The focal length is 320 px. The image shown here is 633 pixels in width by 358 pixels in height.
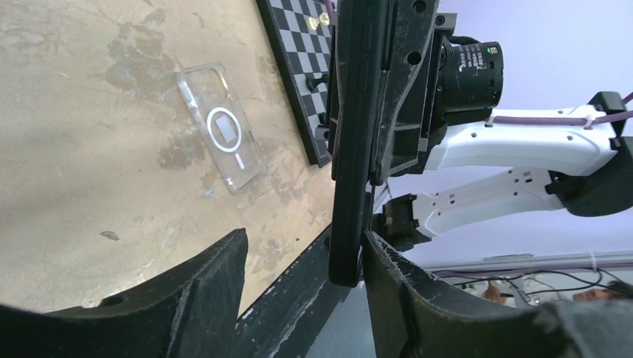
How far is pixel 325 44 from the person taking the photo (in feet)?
2.14

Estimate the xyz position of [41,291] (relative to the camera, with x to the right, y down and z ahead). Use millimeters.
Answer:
(-185, 72, 210)

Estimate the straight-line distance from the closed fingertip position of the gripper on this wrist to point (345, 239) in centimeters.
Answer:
2.3

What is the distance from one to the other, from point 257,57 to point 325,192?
252mm

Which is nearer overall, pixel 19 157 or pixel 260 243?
pixel 19 157

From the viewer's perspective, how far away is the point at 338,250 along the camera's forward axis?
13.5 centimetres

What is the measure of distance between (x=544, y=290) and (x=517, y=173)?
550 mm

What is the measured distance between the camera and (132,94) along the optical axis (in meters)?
0.29

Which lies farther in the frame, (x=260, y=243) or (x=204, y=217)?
(x=260, y=243)

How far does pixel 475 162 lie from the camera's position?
1.163 ft

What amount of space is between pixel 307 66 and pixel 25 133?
1.407ft

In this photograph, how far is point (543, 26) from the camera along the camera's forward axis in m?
0.64

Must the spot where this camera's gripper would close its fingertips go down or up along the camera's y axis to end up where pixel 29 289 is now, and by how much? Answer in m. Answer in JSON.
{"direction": "down", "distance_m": 0.046}

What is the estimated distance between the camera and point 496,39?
67.9cm

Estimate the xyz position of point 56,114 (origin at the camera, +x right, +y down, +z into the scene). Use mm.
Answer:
(-197, -50, 236)

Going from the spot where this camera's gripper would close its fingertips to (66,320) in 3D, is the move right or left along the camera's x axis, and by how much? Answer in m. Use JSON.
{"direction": "left", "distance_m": 0.026}

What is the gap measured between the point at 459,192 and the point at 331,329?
11.40 inches

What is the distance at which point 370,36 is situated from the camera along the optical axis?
0.371ft

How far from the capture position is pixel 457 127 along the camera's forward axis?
334mm

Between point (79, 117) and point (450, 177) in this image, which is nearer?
point (79, 117)

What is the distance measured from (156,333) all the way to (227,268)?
0.05 metres

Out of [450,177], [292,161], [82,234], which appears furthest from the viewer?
[450,177]

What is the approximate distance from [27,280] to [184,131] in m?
0.18

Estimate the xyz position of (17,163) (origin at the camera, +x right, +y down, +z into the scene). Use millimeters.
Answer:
(-202, -12, 211)

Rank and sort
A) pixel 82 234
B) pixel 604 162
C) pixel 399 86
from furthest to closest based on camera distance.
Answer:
pixel 604 162
pixel 82 234
pixel 399 86

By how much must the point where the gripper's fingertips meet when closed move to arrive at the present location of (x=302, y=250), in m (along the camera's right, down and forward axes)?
(-0.020, 0.080, 0.335)

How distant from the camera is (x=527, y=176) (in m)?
0.42
